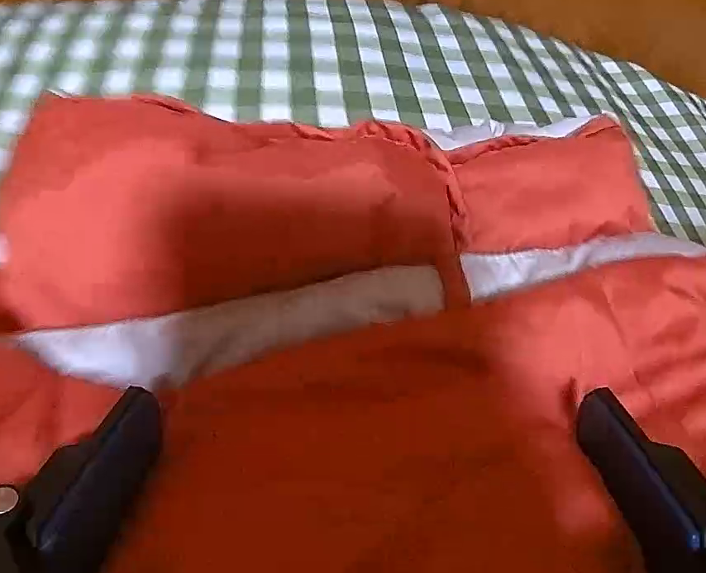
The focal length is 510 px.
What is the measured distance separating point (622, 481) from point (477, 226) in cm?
10.7

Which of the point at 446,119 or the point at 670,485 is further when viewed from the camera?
the point at 446,119

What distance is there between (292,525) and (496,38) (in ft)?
1.194

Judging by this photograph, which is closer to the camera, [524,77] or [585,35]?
[524,77]

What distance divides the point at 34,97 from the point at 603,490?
29.4 cm

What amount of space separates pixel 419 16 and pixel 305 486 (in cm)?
34.1

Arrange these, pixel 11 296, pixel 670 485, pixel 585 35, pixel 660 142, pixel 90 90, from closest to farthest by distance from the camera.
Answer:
pixel 670 485, pixel 11 296, pixel 90 90, pixel 660 142, pixel 585 35

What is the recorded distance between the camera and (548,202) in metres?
0.176

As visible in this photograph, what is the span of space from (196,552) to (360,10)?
343mm

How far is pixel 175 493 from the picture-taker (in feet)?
0.308

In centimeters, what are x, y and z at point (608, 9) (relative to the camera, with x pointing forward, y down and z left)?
(37.5, -25.1, -23.2)

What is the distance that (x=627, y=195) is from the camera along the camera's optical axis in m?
0.176

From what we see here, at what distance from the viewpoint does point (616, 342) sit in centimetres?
13.3

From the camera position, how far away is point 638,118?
32.9cm

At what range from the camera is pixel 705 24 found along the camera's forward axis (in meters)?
0.385

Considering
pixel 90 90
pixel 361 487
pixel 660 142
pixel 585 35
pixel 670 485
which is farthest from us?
pixel 585 35

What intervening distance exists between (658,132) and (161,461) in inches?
14.98

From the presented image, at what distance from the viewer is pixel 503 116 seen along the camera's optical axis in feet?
0.919

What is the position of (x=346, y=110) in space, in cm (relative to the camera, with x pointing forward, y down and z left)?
(25.4, -9.1, 0.4)

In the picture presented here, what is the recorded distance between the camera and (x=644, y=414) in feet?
0.408

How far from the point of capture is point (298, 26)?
294 millimetres

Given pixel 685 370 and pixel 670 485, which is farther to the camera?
pixel 685 370

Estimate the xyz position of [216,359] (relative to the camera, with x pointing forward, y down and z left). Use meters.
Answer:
(0.128, 0.019, 0.035)
